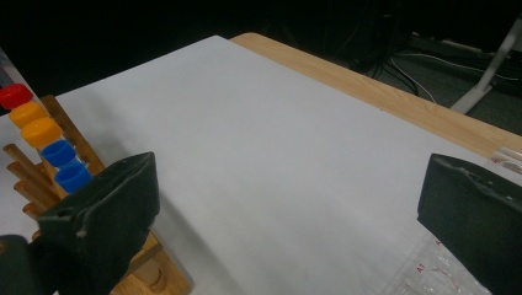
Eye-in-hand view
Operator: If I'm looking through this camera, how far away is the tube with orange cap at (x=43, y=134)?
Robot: ~17.9 centimetres
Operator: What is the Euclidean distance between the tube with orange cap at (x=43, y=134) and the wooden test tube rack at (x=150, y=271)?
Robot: ~11.8 centimetres
